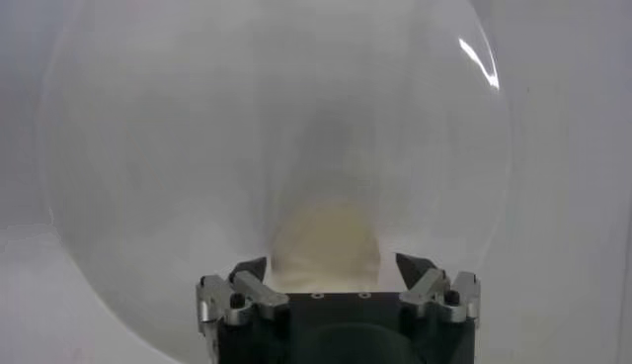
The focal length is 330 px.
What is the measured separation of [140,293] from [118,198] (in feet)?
0.219

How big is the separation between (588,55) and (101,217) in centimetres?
43.2

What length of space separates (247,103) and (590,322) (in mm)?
422

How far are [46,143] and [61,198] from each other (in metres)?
0.034

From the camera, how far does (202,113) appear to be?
0.219 meters

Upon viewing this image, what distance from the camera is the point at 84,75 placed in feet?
0.645

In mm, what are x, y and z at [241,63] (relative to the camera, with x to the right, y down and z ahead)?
(-53, -82, 221)

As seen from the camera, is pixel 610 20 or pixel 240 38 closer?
pixel 240 38

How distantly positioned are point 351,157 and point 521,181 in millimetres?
174

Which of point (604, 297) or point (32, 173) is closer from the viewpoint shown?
point (32, 173)

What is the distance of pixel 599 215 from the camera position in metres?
0.339

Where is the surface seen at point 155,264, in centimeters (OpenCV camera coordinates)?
(-11.2, 5.3, 22.1)

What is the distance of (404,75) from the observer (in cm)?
25.1

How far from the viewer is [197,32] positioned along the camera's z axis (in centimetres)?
20.9

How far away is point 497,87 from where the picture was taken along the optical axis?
0.916 feet

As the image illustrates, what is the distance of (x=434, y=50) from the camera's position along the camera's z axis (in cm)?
24.7

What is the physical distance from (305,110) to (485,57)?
15.8 cm

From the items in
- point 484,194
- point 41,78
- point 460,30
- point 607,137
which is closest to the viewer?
point 41,78

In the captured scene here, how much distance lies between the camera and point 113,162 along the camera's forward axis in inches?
8.13

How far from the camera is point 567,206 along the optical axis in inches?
12.80

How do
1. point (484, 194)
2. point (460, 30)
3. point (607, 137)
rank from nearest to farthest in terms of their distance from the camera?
point (460, 30)
point (484, 194)
point (607, 137)

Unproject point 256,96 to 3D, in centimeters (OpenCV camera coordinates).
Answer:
(-4.4, -6.2, 22.7)
